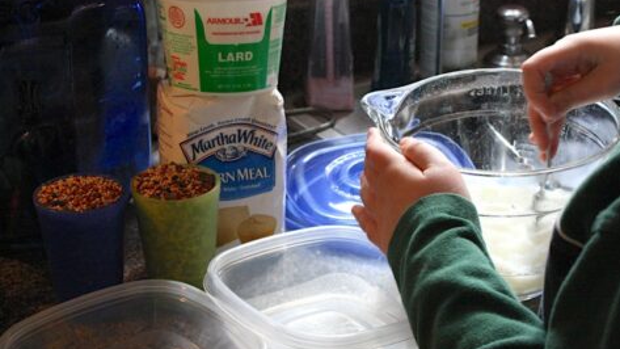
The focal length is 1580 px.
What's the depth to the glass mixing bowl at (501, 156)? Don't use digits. one hundred sixty centimetres
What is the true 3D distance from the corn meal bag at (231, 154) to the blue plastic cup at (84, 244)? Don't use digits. sixteen centimetres
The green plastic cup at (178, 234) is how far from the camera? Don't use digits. one hundred thirty-six centimetres
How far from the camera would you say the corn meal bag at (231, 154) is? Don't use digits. one hundred forty-two centimetres
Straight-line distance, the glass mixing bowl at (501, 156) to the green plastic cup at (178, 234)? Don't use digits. thirty-eight centimetres
